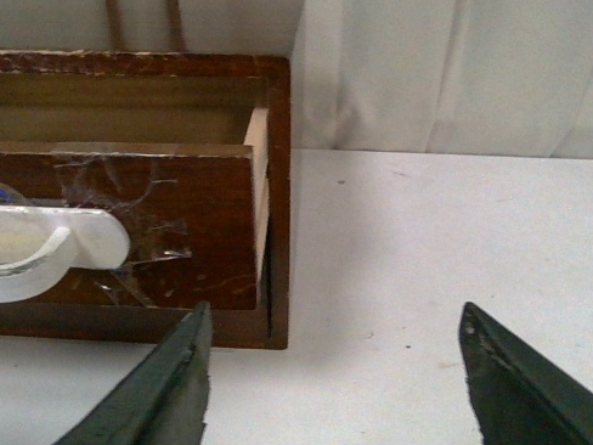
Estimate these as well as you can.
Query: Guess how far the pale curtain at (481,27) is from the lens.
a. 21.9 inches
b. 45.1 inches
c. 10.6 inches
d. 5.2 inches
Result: a. 21.9 inches
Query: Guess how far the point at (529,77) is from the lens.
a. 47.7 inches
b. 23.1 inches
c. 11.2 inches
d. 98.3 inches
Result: b. 23.1 inches
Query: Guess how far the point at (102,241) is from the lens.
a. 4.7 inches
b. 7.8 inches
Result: b. 7.8 inches
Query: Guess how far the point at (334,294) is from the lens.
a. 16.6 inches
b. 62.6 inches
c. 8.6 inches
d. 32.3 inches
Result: a. 16.6 inches
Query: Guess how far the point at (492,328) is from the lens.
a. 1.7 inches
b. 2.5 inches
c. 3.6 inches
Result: c. 3.6 inches
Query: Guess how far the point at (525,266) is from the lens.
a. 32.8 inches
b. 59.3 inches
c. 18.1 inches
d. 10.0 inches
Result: c. 18.1 inches
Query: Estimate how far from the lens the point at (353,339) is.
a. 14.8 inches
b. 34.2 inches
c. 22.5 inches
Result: a. 14.8 inches
